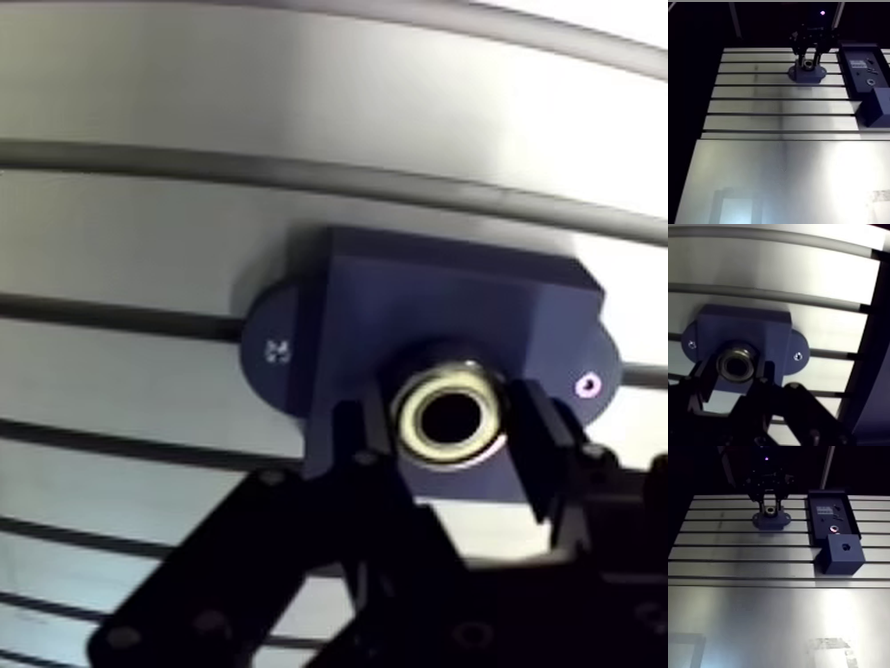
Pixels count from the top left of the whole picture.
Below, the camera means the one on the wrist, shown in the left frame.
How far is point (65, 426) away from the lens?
0.22 m

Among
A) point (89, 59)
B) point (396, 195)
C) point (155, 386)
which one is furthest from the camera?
point (155, 386)

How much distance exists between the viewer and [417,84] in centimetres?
17.2

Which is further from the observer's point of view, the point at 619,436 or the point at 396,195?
the point at 619,436

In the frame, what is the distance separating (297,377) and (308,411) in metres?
0.01

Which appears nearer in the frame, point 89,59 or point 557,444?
point 557,444

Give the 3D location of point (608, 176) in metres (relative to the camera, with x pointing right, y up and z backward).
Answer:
(0.079, 0.046, -0.182)

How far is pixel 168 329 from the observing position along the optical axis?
20.9cm

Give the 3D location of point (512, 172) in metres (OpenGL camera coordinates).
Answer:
(0.050, 0.045, -0.183)

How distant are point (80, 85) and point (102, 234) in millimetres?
44

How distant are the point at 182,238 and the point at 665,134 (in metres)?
0.14

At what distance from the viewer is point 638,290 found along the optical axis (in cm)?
20.0

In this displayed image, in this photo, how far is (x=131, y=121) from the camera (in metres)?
0.18

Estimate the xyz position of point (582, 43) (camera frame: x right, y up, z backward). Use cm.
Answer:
(7.0, 8.2, -17.2)

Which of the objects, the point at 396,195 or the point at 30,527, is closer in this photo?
the point at 396,195

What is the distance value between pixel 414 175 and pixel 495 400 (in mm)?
66

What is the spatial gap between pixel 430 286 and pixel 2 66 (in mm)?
135

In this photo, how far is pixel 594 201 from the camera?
0.609 feet

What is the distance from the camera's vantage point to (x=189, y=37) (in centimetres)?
16.6

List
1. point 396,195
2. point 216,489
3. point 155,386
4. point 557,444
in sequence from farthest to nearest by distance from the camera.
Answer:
point 216,489 → point 155,386 → point 396,195 → point 557,444

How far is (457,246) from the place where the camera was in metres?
0.19

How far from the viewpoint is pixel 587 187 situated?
0.18 meters

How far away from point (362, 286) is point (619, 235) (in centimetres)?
8.7
